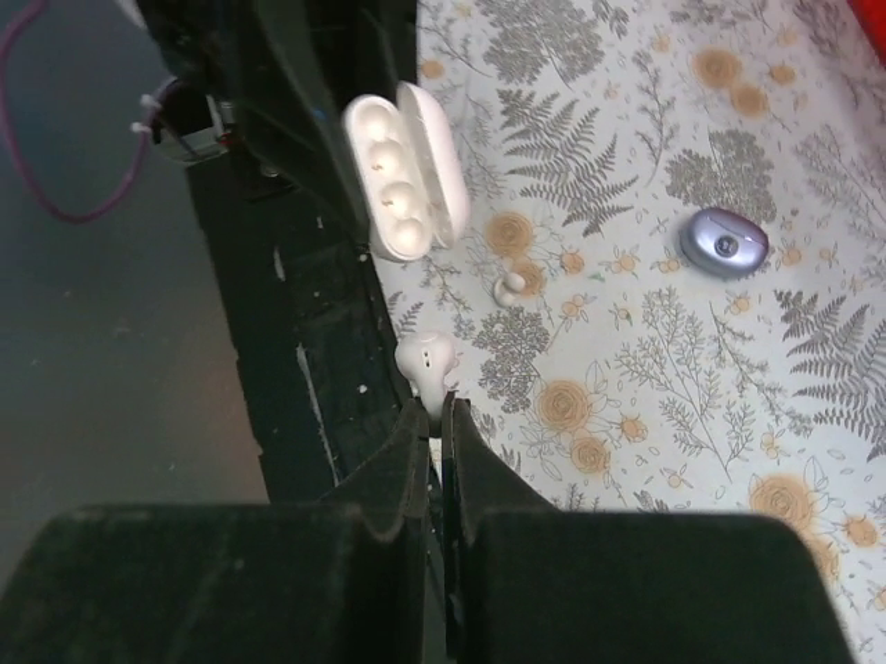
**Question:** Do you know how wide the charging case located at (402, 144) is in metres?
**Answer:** about 0.039m

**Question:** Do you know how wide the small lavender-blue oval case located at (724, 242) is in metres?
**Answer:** about 0.061m

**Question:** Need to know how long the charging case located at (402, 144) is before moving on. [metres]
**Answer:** about 0.060m

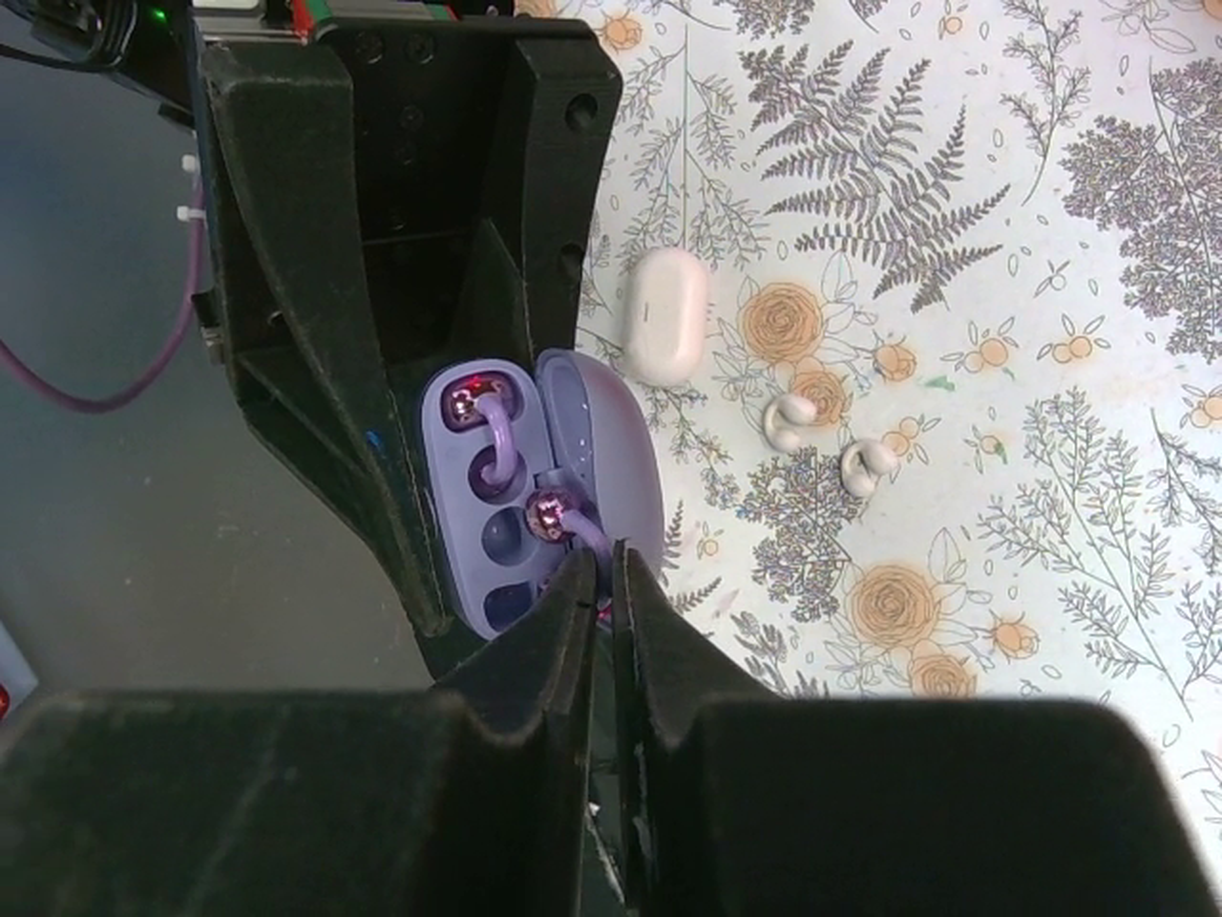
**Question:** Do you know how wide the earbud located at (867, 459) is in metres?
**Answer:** about 0.026m

